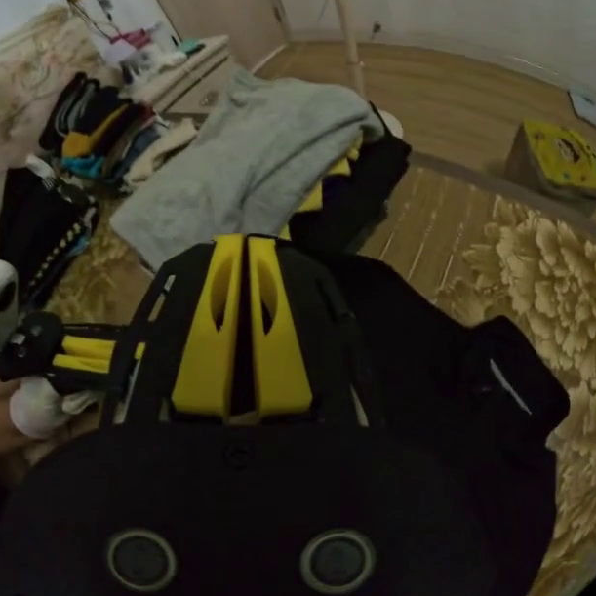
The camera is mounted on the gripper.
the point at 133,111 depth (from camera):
48.5 centimeters.
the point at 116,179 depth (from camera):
54.7 centimeters.
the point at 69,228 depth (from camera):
51.8 centimeters.
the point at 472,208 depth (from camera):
39.8 centimeters.
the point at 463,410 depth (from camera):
30.3 centimeters.
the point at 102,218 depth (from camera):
61.9 centimeters.
